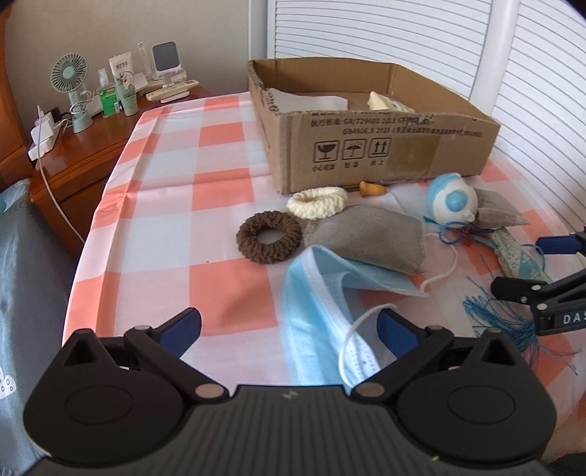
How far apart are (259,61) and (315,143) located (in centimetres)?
24.5

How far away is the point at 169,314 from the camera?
162mm

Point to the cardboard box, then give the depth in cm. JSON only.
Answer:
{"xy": [370, 147], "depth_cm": 20.9}

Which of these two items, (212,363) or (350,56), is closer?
(212,363)

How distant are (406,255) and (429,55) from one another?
20.85 inches

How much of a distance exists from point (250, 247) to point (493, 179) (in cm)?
31.6

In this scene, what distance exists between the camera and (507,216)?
0.180 metres

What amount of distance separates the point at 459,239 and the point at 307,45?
0.778 m

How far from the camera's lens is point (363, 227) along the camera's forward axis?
18.8 centimetres

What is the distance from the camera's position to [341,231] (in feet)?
0.617

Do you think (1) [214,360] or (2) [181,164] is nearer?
(1) [214,360]

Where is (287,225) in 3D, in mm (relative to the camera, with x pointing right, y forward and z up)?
(-1, 196, 15)

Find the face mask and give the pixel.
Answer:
(322,304)

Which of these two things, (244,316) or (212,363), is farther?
(244,316)

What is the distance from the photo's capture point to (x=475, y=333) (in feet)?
0.491

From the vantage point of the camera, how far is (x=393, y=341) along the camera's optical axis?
0.117 m

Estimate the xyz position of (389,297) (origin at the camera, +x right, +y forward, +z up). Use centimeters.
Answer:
(6.7, 17.2, -3.4)

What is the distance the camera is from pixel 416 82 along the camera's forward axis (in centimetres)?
33.5

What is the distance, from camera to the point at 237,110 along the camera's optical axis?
360 mm
